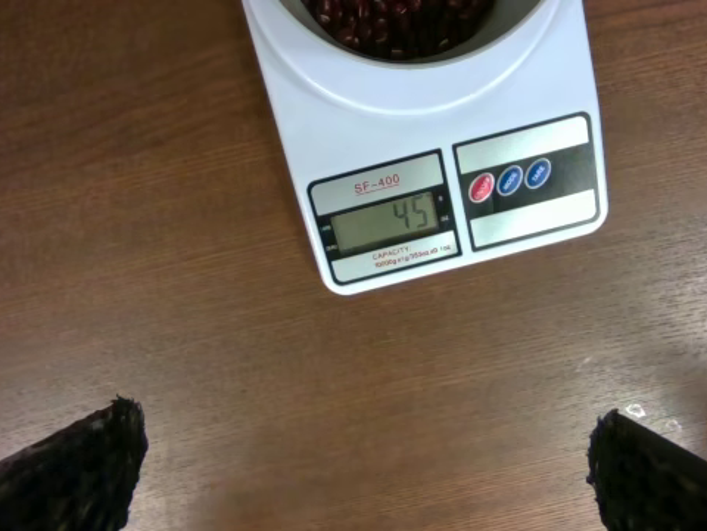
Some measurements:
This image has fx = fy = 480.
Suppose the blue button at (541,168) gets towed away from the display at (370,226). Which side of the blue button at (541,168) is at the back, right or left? Left
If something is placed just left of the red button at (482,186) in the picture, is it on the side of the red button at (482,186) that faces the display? Yes
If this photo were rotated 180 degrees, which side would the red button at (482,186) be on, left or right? Left
